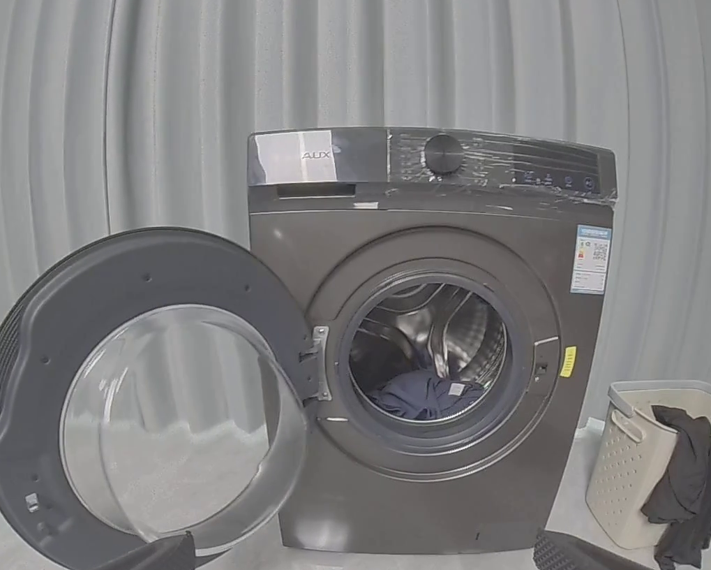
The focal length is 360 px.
When the spot at (252, 367) and the spot at (161, 311) are compared by camera distance, the farther is the spot at (252, 367).
Looking through the camera, the spot at (476, 180) is about fifty-two centimetres away.
The straight-line distance between the spot at (161, 311) and the spot at (303, 237) is twenty-six centimetres.
Of the spot at (181, 151) and the spot at (33, 471), the one farther from the camera is the spot at (181, 151).
